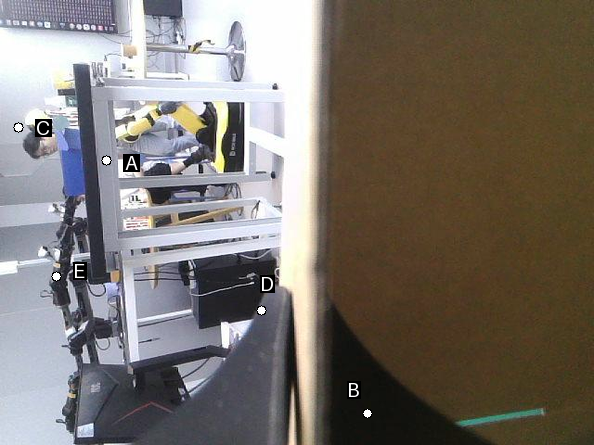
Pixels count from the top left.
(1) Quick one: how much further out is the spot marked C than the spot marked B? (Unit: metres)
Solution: Around 4.04 m
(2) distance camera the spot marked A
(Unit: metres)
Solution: Around 1.48 m
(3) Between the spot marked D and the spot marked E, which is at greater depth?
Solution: The spot marked E
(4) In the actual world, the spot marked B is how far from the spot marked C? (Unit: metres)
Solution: Around 4.77 m
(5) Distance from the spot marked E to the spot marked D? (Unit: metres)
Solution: Around 1.73 m
